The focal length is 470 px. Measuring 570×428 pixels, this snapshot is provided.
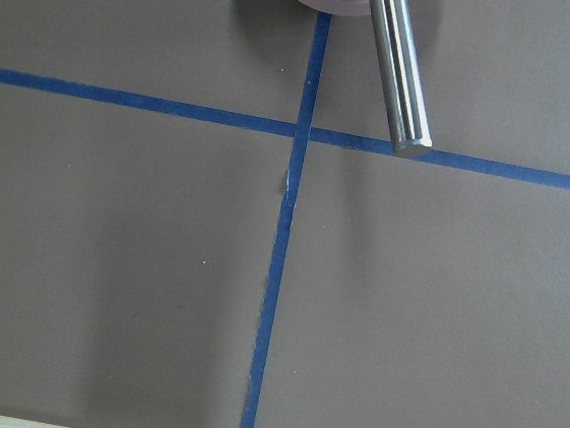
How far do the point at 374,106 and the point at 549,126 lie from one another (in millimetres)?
127

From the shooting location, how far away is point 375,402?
33.1 cm

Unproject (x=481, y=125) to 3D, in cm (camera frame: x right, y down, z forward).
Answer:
(14.1, -6.4, 33.3)

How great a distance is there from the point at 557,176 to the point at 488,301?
0.338ft

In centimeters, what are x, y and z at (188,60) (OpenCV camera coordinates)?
(-6.9, -10.9, 33.6)

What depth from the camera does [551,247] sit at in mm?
331

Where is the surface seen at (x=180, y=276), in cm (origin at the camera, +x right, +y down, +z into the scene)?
(-7.4, 4.4, 33.5)

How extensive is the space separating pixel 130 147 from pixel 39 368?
167 mm

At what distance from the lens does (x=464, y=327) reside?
1.087 feet

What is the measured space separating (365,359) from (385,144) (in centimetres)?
15.3

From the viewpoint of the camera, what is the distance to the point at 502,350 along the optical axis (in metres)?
0.331

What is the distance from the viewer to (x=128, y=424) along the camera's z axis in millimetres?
334

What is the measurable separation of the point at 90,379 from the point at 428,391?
23.8 cm

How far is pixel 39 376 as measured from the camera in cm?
33.5

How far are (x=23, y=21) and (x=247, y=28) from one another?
159mm

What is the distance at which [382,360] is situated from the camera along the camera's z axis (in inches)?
13.06

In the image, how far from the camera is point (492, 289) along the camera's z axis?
332mm

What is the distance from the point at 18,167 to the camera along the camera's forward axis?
0.337 metres
